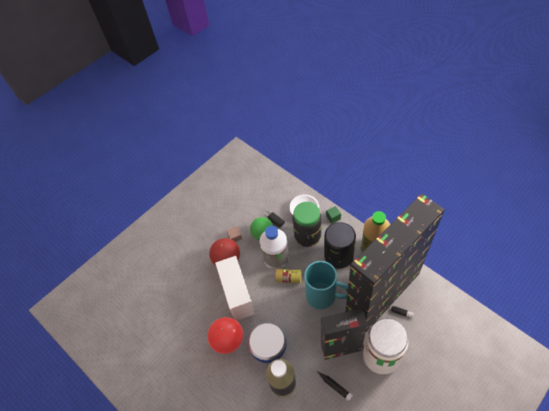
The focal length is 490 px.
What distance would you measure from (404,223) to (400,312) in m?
0.298

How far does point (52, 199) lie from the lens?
2428 millimetres

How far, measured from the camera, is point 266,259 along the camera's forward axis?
119.0cm

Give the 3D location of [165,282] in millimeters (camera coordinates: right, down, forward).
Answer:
(-270, 193, 1225)

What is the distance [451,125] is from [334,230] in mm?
1631

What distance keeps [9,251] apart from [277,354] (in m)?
1.718

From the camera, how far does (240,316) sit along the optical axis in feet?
3.740

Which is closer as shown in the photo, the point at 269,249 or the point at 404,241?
the point at 404,241

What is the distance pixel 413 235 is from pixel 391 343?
228mm

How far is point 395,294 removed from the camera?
3.590 ft

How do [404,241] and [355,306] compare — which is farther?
[355,306]

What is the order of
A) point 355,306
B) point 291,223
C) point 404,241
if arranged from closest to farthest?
point 404,241
point 355,306
point 291,223

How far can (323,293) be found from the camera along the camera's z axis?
106.9 cm

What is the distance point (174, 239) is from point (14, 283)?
1279 millimetres

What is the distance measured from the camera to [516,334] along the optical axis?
107.7cm

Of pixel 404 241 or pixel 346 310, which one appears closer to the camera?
pixel 404 241

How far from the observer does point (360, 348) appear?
3.504 ft

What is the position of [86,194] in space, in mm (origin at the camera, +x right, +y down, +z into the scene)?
(-913, -52, 2429)

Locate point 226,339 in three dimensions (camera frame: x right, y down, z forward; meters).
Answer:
(-0.104, 0.291, 1.063)

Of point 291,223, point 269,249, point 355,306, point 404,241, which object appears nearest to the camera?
point 404,241

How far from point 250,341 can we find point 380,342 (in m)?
0.296

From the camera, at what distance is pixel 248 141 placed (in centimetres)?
253.3

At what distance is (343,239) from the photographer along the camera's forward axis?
3.689ft
